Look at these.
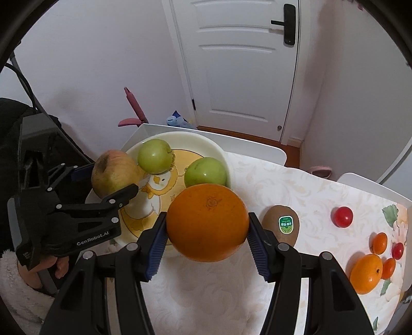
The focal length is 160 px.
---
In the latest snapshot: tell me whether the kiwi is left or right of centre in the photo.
right
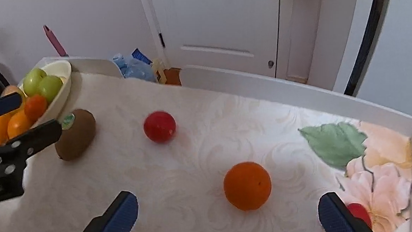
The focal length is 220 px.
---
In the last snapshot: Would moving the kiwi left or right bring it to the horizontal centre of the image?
right
